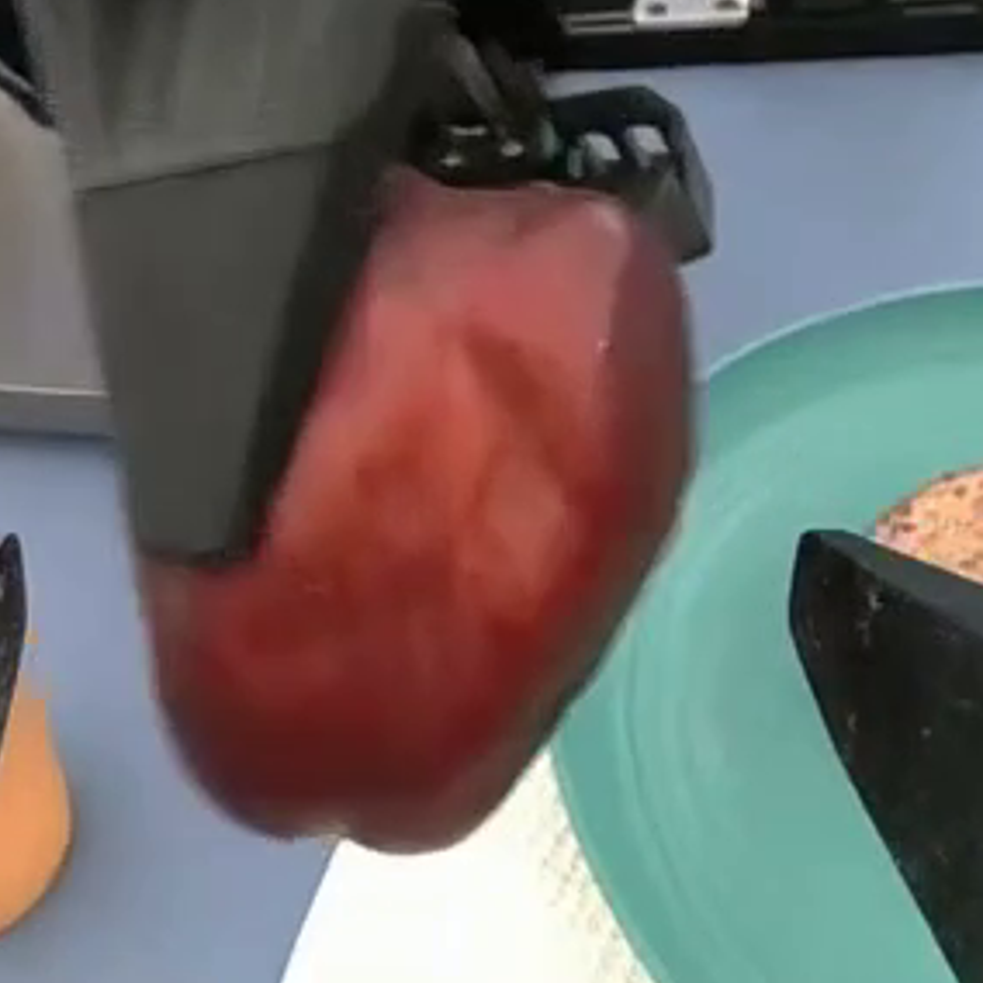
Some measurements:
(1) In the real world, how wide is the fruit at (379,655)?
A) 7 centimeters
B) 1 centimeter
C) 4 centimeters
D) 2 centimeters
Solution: C) 4 centimeters
